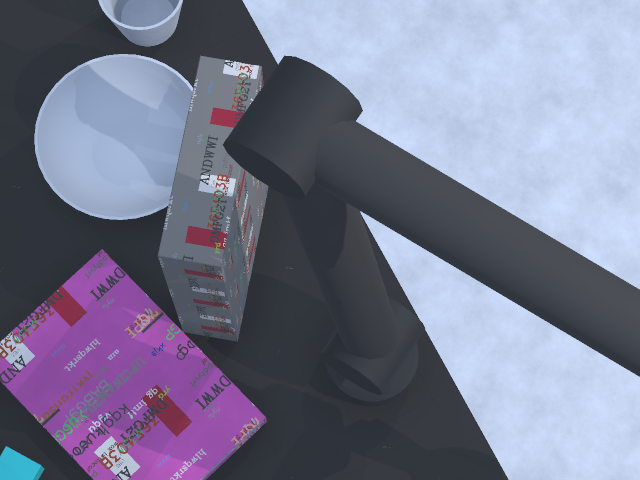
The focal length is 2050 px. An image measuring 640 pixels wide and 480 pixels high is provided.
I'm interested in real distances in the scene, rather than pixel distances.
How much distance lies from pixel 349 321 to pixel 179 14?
468 mm

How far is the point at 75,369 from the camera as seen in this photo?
203.8 cm

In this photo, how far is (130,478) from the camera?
6.591 feet

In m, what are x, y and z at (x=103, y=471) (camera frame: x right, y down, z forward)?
(-0.212, 0.227, 2.011)

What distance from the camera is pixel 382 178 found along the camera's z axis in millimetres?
1451

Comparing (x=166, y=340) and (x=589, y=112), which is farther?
(x=589, y=112)

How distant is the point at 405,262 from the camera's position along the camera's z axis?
305.0 cm

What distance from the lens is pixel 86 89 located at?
211.2 centimetres

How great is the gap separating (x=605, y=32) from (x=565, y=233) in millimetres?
327

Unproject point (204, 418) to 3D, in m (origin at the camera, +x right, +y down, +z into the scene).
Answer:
(-0.114, 0.176, 2.024)

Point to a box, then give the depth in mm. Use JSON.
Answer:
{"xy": [213, 206], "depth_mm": 1795}

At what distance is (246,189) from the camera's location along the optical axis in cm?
188.8

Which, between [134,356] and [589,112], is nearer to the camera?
[134,356]

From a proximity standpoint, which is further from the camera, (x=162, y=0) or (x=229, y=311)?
(x=162, y=0)

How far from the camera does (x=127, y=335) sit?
204.7 centimetres

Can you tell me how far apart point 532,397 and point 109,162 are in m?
1.068

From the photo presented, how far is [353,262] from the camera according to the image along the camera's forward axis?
1.692m

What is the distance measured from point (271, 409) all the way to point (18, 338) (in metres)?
0.262
